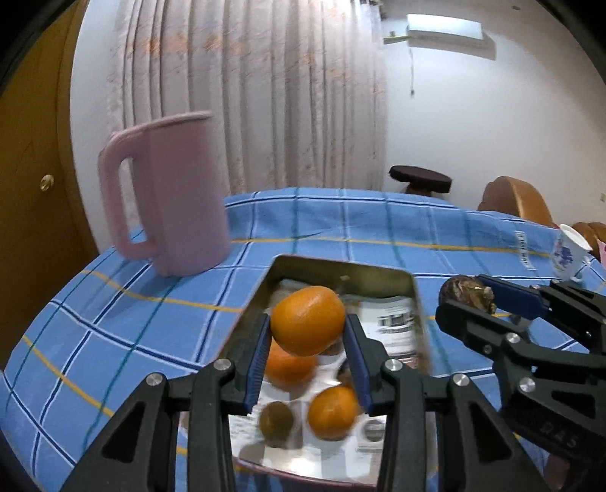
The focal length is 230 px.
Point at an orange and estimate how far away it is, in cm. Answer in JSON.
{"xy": [308, 320], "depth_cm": 10.6}
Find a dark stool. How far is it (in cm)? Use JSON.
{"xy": [424, 181], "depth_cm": 179.2}
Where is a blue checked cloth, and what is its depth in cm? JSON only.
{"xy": [121, 323], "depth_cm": 20.4}
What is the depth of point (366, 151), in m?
1.999
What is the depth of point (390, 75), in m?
1.792
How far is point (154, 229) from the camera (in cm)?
25.5
